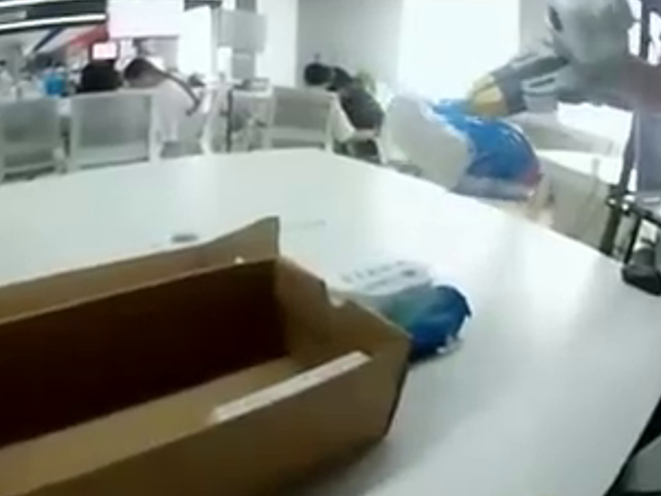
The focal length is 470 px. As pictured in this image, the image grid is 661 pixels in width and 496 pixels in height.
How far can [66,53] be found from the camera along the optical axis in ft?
17.940

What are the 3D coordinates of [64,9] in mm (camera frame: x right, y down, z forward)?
(-3508, -3580, 5239)

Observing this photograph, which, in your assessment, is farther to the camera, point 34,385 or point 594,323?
point 594,323

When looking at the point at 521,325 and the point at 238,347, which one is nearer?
the point at 238,347

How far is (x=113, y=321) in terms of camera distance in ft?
1.011

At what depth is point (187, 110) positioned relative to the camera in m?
2.664

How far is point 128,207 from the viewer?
0.775 metres

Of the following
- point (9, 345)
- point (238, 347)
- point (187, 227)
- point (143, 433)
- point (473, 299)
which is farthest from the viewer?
point (187, 227)

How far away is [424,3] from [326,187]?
18.097 feet

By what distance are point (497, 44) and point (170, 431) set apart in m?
5.663

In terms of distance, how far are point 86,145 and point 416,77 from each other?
461.4cm

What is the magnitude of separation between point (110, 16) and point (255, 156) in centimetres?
261.3

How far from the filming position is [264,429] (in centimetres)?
22.9

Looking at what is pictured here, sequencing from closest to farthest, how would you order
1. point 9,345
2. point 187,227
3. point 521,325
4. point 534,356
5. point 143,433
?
point 9,345 < point 143,433 < point 534,356 < point 521,325 < point 187,227

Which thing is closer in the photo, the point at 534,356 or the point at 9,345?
the point at 9,345

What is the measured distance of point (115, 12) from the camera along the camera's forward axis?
2.917 metres

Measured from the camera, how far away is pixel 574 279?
2.248ft

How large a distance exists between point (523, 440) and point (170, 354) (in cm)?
30.0

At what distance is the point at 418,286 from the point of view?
0.418 m

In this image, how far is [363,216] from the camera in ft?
2.735

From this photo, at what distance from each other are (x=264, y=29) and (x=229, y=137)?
1.204 metres

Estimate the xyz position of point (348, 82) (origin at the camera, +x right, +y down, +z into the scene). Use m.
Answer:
(0.170, -1.254, 3.391)

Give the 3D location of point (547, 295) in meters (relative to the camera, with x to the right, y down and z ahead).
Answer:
(0.313, 0.056, 0.614)
